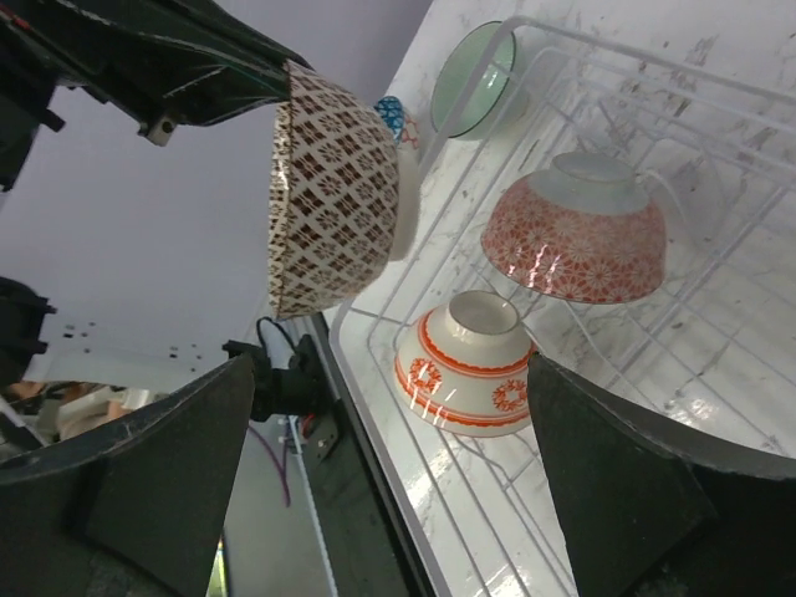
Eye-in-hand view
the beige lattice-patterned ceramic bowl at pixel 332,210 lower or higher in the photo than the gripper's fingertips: Higher.
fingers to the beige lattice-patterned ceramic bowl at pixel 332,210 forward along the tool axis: 2 inches.
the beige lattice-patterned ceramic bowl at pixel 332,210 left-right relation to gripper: Left.
